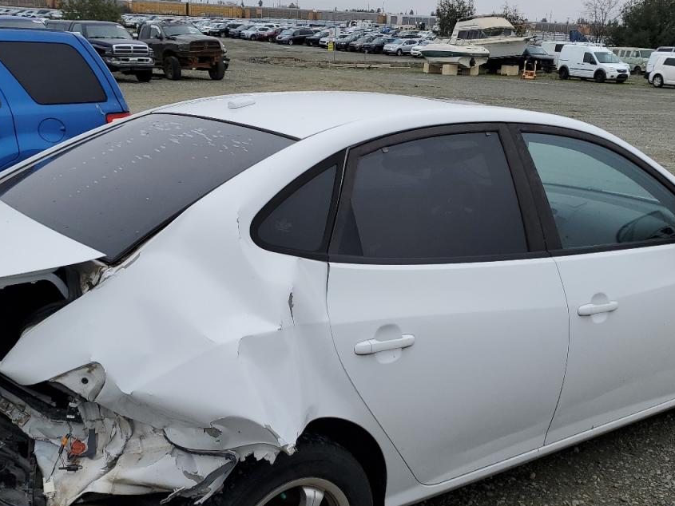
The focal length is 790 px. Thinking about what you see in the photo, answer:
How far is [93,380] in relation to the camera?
201cm

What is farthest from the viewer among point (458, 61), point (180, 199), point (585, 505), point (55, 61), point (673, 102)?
point (458, 61)

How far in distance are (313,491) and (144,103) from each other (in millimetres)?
16617

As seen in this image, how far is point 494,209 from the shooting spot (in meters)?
2.85

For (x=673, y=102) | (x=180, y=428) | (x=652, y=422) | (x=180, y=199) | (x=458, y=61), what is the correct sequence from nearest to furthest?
(x=180, y=428) < (x=180, y=199) < (x=652, y=422) < (x=673, y=102) < (x=458, y=61)

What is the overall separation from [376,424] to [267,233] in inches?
27.1

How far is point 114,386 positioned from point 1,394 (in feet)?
1.82

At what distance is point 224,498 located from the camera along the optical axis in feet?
7.01

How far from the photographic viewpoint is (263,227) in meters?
2.33

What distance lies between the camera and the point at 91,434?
213 centimetres

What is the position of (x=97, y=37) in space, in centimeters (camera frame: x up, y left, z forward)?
(630, 706, 2342)

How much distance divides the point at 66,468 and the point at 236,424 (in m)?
0.49

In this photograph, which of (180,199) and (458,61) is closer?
(180,199)

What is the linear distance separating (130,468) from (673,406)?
2.59 meters

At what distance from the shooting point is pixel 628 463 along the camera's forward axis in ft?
11.9

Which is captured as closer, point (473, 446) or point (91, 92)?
point (473, 446)

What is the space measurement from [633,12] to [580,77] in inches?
884

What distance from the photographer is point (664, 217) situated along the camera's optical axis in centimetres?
341

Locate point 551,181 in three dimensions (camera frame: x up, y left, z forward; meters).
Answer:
(0.27, -0.83, 3.08)

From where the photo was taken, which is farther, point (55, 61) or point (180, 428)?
point (55, 61)

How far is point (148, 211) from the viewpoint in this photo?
2.48 metres

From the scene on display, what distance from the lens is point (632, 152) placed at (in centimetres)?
341

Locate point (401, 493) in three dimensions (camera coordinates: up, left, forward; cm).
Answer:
(-82, -22, 265)
